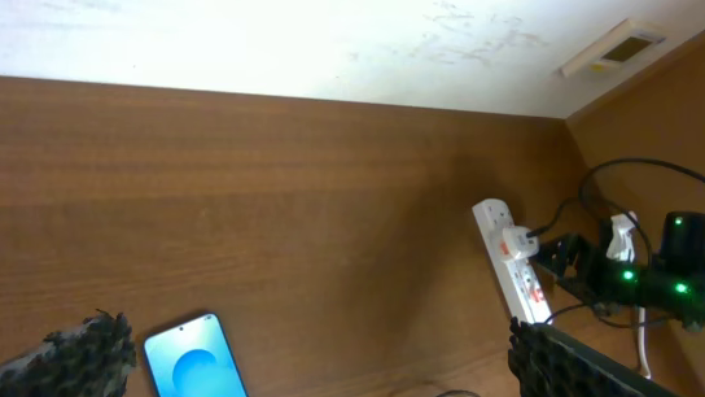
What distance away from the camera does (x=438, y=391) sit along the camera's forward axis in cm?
52.8

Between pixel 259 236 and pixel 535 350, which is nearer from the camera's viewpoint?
pixel 535 350

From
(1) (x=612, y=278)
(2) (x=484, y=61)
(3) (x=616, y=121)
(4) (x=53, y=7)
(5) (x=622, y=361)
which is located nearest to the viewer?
(4) (x=53, y=7)

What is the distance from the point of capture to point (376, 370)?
0.50 metres

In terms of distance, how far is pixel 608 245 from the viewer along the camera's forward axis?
2.039 ft

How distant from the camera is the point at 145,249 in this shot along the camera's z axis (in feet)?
1.39

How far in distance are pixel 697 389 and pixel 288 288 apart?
0.81 meters

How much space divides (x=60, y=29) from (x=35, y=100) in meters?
0.09

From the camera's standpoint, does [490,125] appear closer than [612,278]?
No

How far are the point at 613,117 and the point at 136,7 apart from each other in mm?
930

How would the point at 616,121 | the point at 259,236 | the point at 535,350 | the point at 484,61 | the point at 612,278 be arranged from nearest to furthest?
the point at 535,350 → the point at 259,236 → the point at 612,278 → the point at 484,61 → the point at 616,121

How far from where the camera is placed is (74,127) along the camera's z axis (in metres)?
0.44

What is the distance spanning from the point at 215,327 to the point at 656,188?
867 mm

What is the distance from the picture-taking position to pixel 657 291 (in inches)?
21.04

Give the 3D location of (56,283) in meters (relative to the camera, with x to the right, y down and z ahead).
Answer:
(-0.274, 0.079, 0.372)

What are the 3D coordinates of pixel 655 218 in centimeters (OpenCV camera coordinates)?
(59.5, 3.9, 85.5)

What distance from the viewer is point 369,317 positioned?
522 mm

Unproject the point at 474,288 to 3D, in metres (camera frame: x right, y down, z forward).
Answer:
(0.179, 0.133, 0.632)

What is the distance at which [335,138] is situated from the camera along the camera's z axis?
618mm

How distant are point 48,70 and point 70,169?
0.12 meters

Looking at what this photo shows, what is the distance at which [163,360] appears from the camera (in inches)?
15.14

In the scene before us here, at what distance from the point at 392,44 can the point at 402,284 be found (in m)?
0.32
